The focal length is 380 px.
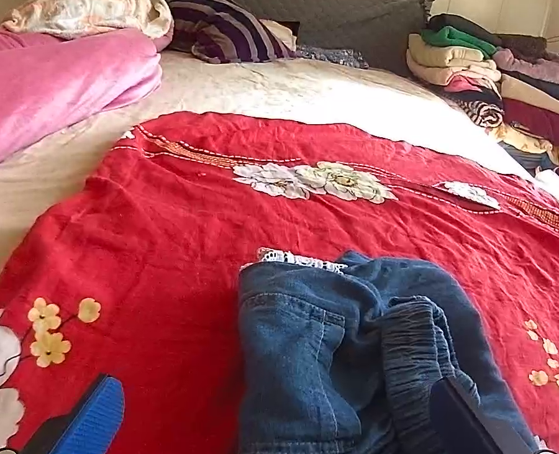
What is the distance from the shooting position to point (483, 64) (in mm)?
1506

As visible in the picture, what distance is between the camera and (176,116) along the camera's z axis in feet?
2.064

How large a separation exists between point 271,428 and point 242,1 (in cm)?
205.7

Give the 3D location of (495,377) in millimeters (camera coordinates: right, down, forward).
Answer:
(155, 103, 225)

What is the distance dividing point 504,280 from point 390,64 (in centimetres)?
184.5

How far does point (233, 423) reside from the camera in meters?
0.199

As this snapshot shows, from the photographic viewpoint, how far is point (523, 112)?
1507 mm

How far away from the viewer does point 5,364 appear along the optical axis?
0.606 ft

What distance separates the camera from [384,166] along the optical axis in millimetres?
591

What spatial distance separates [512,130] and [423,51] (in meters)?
0.597

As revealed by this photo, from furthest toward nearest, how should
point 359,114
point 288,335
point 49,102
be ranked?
point 359,114 → point 49,102 → point 288,335

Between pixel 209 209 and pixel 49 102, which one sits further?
pixel 49 102

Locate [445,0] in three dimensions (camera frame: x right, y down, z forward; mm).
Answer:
(1023, -1456, 1926)

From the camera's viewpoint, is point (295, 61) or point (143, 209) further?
point (295, 61)

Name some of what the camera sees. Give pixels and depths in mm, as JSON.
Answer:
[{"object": "jeans", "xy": [343, 412], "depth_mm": 169}]

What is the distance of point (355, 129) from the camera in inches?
27.31

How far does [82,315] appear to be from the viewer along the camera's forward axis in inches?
9.36

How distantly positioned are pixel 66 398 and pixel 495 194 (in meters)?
0.656
